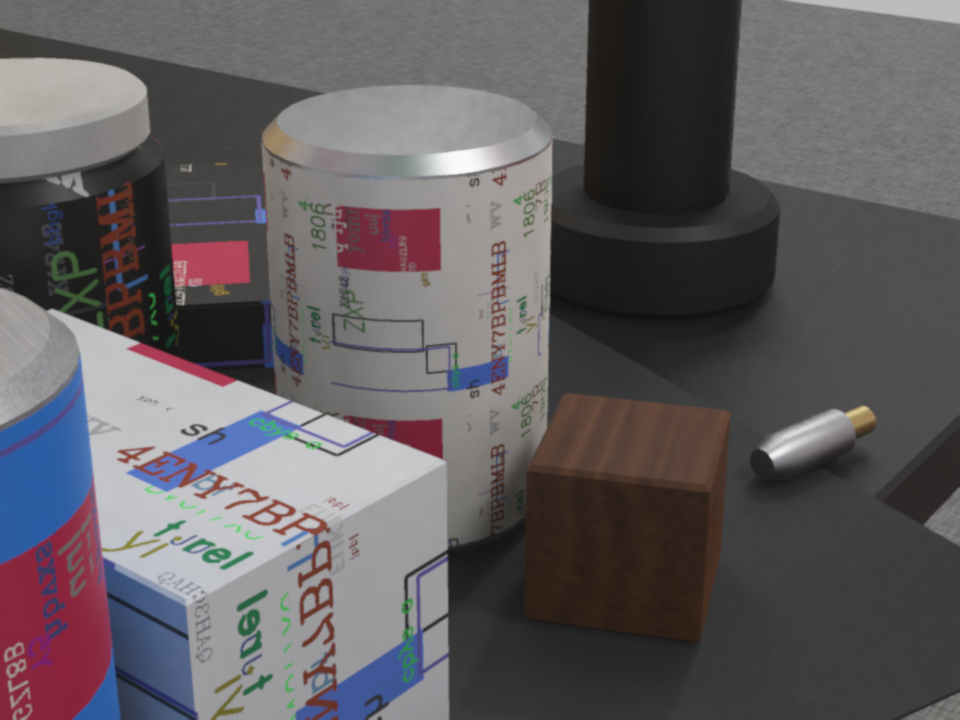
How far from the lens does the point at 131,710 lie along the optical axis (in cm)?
30.5

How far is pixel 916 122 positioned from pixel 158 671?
3704 millimetres

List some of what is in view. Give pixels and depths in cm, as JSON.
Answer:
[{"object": "block", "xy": [626, 516], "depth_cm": 38.0}, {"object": "can", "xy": [418, 280], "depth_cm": 39.1}]

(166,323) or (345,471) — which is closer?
(345,471)

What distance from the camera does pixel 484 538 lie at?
1.400ft

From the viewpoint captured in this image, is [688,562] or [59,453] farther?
[688,562]

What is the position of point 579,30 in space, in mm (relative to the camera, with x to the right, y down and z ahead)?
(287, -952, 4677)

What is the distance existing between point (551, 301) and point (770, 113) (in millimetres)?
3376

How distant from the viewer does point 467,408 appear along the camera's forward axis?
40.9cm

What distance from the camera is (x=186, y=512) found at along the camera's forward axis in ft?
1.018

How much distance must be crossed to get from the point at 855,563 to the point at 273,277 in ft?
0.555

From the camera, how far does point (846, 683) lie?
1.232 ft

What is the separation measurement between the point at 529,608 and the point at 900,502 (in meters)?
0.137

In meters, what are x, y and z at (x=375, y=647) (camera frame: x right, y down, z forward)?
(-0.021, 0.058, 0.328)

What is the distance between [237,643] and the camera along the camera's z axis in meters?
0.295

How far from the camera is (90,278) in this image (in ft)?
1.403

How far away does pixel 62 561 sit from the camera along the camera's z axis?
0.824 feet

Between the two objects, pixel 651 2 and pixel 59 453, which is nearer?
pixel 59 453
